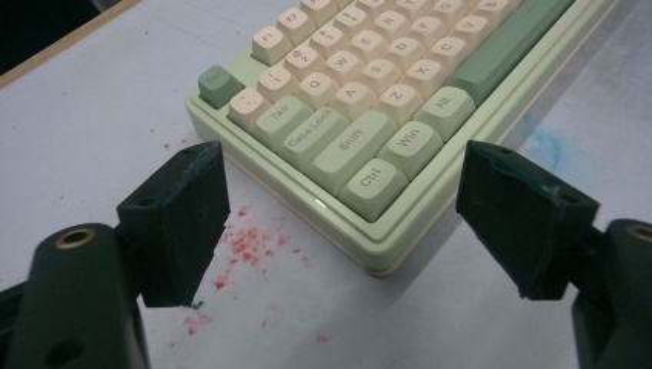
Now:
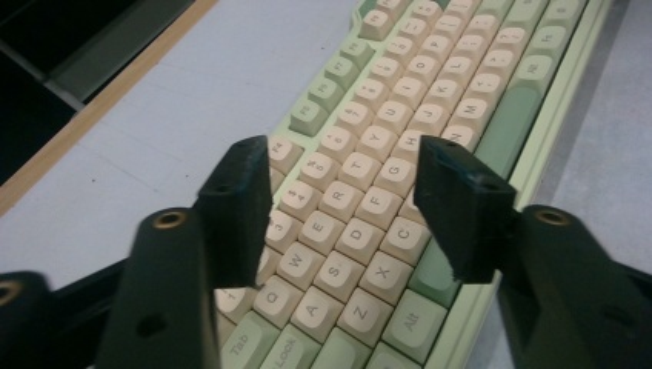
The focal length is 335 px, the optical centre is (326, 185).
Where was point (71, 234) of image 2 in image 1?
[120, 69]
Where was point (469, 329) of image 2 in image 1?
[494, 121]
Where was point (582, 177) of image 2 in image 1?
[624, 44]
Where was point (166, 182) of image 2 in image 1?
[217, 36]
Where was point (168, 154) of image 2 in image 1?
[221, 17]
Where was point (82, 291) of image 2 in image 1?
on the gripper
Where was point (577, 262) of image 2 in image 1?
on the gripper
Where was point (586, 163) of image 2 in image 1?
[632, 34]
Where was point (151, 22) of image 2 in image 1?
out of view
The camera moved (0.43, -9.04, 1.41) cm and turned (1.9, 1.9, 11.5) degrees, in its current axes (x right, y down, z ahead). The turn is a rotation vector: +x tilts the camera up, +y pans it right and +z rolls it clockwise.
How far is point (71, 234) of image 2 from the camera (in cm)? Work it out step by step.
In image 1: (120, 69)
Lens distortion: small
With the camera's turn undone = (120, 69) rotated by (-1.9, -1.9, -11.5) degrees = (88, 124)
Disparity in y = 124 - 234 = -110 px
Pixels from centre = 124 - 185 = -61 px
Depth = (focal length · move down - pixels from centre · move ahead) / disparity = (335 · (-9.04) - (-61) · 1.41) / (-110) = (-3028.4 - (-86.01)) / (-110) = -2942.39 / (-110) = 26.7 cm
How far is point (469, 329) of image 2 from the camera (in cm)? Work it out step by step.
In image 1: (494, 121)
Lens distortion: small
With the camera's turn undone = (494, 121) rotated by (-1.9, -1.9, -11.5) degrees = (465, 103)
Disparity in y = 103 - 329 = -226 px
Pixels from centre = 103 - 185 = -82 px
Depth = (focal length · move down - pixels from centre · move ahead) / disparity = (335 · (-9.04) - (-82) · 1.41) / (-226) = (-3028.4 - (-115.62)) / (-226) = -2912.78 / (-226) = 12.9 cm
